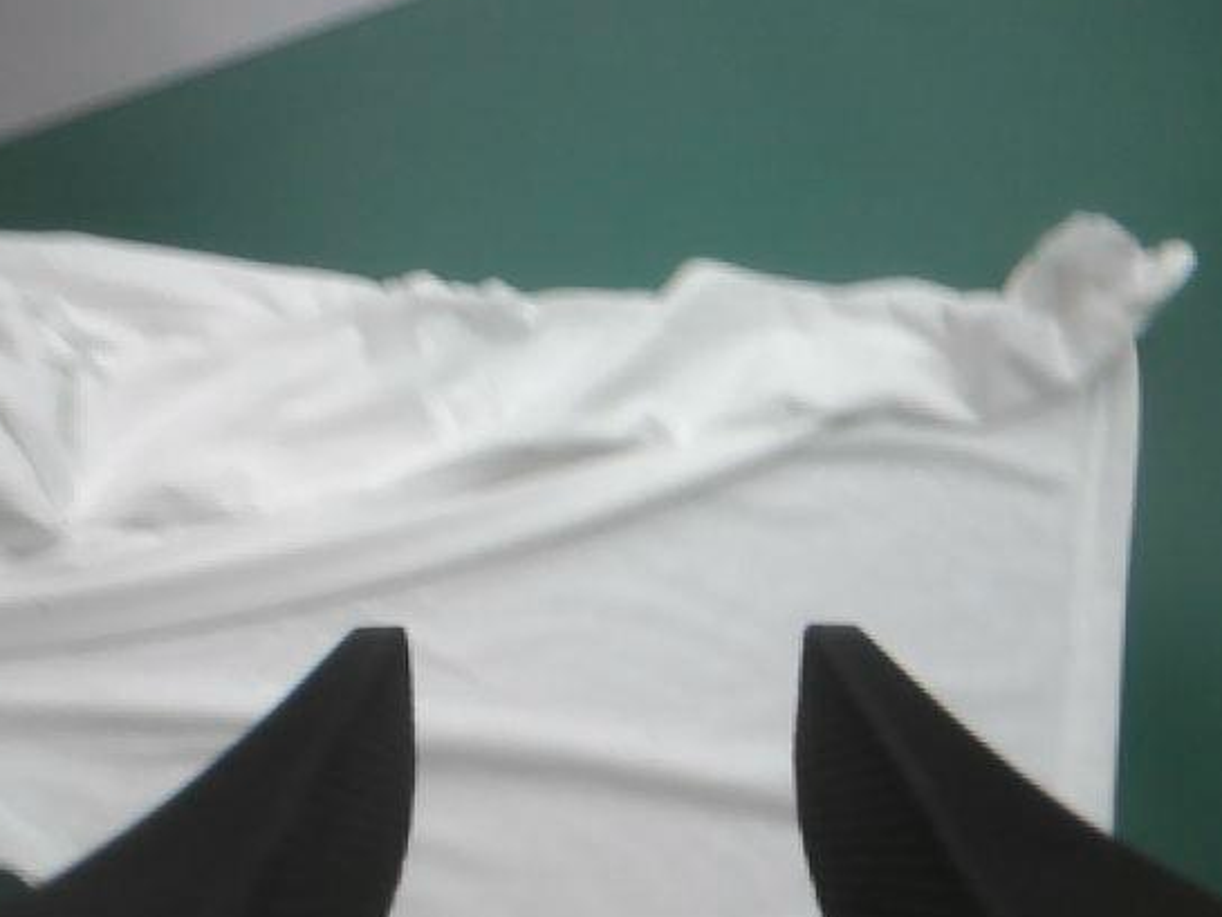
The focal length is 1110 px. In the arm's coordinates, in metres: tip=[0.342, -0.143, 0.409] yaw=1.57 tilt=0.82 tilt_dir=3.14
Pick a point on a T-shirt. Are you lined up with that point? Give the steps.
T-shirt: at (563, 514)
Where the gripper would land if lowered vertically: (614, 885)
Error right in the picture ≈ -0.017 m
Error up in the picture ≈ 0.142 m
Picture right, in the arm's axes = (cos(yaw), sin(yaw)) = (cos(1.57), sin(1.57)) = (0.001, 1.000)
Picture up, in the arm's axes = (-sin(yaw), cos(yaw)) = (-1.000, 0.001)
Move = error right * picture right + error up * picture up = -0.017 * (0.001, 1.000) + 0.142 * (-1.000, 0.001) = (-0.142, -0.017) m
Target = tip + move = (0.342, -0.143) + (-0.142, -0.017) = (0.200, -0.160) m
Distance to move = sqrt((-0.142)^2 + (-0.017)^2) = 0.143 m
Lined up (within 0.02 m)? 0.143 >= 0.02, so no
